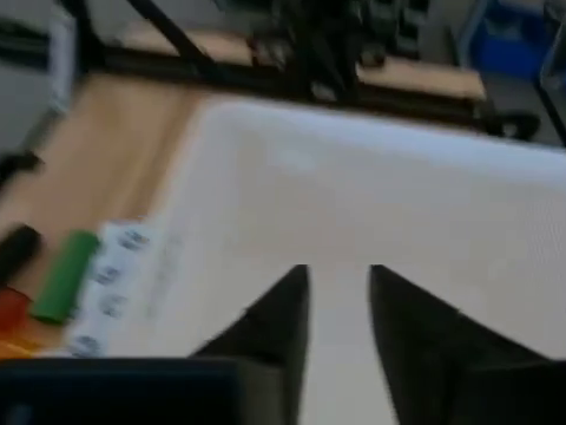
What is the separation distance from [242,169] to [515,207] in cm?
27.8

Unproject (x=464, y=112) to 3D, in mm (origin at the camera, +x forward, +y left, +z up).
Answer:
(653, -317, 174)

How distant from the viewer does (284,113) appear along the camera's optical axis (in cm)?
34.2

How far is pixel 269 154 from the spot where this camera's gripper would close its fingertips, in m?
0.277

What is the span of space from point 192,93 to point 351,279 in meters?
0.437

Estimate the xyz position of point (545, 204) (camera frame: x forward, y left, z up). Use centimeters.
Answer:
(36.2, -25.8, 0.8)

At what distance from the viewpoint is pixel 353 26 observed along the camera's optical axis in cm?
45.0

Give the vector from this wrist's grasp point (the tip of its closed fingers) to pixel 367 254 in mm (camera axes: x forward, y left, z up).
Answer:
(365, -90, -33)

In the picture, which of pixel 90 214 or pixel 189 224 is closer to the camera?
pixel 189 224

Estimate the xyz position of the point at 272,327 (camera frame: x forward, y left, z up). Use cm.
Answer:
(6.7, 0.2, -2.0)

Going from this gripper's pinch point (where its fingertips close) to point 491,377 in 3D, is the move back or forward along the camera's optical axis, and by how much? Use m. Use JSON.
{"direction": "back", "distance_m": 0.062}

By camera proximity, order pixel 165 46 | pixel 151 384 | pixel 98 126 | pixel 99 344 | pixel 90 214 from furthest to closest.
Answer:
pixel 165 46
pixel 98 126
pixel 90 214
pixel 99 344
pixel 151 384

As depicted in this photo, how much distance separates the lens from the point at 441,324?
0.068 metres

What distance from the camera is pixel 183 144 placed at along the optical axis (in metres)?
0.609

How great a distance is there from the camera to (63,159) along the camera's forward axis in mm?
569

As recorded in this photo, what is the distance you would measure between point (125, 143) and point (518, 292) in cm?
57.8

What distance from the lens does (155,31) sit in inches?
30.10

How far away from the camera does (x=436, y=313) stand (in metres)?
0.073

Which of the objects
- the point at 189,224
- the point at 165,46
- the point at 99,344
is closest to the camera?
the point at 189,224

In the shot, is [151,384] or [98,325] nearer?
[151,384]

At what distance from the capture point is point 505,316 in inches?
17.10

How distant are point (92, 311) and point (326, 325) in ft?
0.818

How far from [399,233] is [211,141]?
0.236 m

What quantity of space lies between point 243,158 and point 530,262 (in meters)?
0.328

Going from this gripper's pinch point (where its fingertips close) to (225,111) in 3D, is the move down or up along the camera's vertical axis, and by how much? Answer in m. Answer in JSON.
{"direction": "up", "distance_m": 0.107}

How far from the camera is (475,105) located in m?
0.663

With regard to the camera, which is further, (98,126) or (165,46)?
(165,46)
